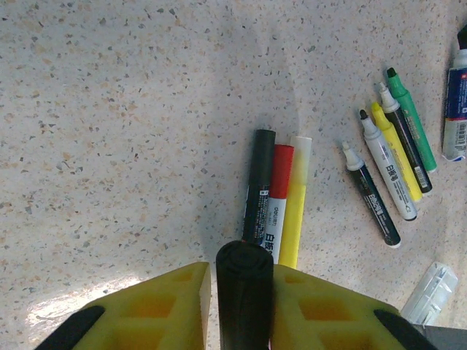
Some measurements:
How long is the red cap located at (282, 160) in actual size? 0.038 m
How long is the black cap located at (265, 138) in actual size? 0.037 m
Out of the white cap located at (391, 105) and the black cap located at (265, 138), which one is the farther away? the white cap
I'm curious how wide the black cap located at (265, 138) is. 0.014 m
